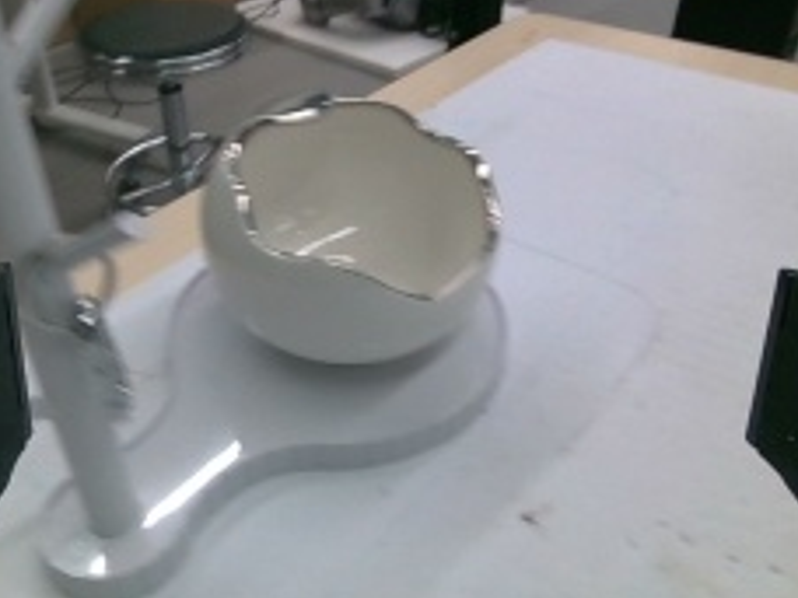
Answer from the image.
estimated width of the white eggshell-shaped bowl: 0.129 m
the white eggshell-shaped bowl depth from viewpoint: 0.388 m
